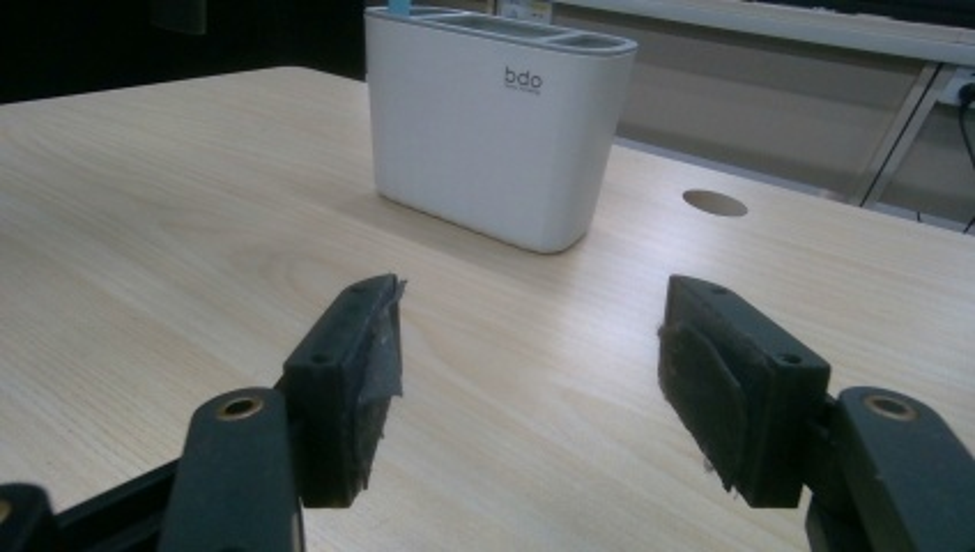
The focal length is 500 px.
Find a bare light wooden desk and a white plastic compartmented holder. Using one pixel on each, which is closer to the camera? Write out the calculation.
Bare light wooden desk: at (173, 208), depth ≈ 29.6 cm
White plastic compartmented holder: at (495, 123), depth ≈ 26.1 cm
Depths: 26.1 < 29.6
Answer: white plastic compartmented holder
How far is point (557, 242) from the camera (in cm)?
28.6
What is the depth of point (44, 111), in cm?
40.6
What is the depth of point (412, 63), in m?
0.271
